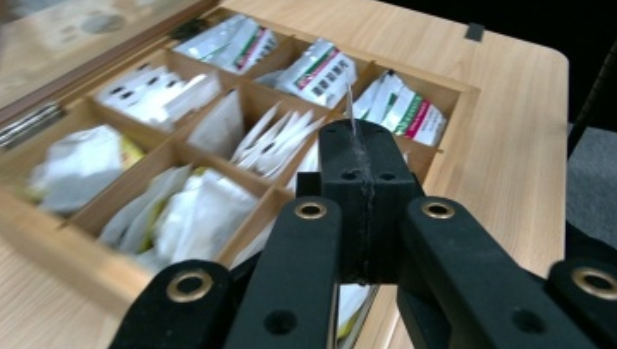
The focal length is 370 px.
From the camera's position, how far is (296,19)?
470 mm

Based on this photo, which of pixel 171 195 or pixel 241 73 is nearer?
pixel 171 195

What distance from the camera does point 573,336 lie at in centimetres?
4.6

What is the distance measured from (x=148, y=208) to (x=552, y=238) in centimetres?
27.1

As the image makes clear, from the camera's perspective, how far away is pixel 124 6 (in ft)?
0.759

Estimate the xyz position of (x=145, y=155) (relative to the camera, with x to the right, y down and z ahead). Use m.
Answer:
(-0.096, -0.011, 0.224)

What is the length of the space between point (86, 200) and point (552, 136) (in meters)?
0.375

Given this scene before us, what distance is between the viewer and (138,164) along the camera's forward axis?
0.200 m

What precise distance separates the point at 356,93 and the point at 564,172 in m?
0.198

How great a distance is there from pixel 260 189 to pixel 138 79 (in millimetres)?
137

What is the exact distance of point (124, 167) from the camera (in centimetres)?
21.5

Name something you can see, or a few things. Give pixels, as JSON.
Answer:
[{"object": "thin white tea packet", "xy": [351, 105]}]

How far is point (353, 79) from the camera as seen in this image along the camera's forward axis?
0.911ft

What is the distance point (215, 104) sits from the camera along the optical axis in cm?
23.4

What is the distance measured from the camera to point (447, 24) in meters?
0.476

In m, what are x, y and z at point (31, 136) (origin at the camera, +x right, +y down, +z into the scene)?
(-0.155, -0.021, 0.214)

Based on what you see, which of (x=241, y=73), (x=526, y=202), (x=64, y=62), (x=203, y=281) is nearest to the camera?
(x=203, y=281)

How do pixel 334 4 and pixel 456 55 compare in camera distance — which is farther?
pixel 334 4
